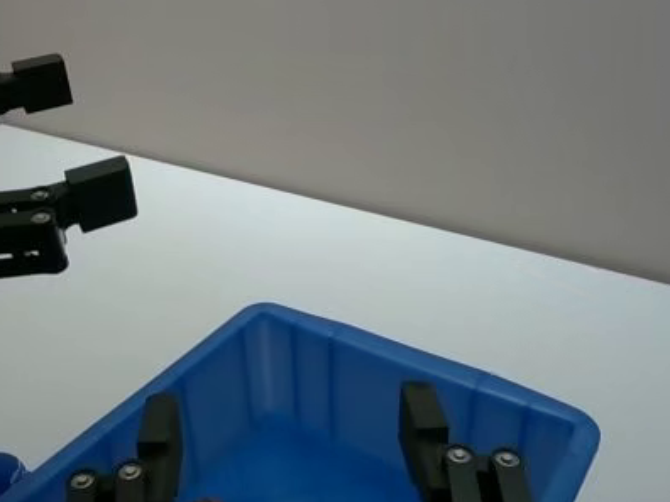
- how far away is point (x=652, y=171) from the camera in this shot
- 0.488 m.
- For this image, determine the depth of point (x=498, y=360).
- 0.436 m.
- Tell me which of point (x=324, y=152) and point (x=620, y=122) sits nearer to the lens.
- Point (x=620, y=122).
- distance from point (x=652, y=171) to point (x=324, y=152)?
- 0.273 m.
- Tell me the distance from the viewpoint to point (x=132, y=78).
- 0.705 m.
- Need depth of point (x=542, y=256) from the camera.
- 0.546 m.
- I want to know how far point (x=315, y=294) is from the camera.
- 0.502 m.
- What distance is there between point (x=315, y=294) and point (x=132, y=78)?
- 0.363 m.
